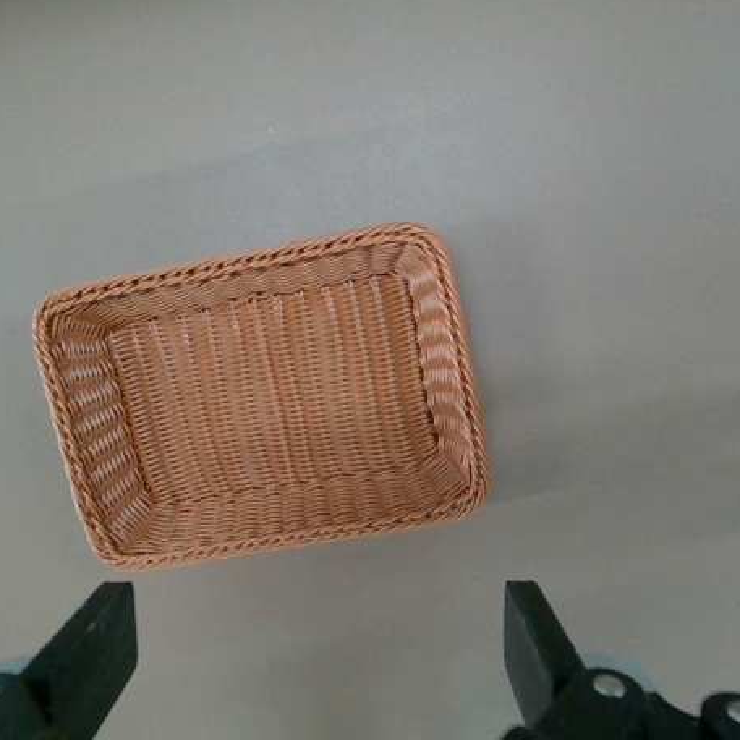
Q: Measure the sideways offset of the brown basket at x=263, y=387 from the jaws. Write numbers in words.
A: Left: eight centimetres.
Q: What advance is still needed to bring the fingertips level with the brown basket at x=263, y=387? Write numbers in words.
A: Forty-one centimetres.
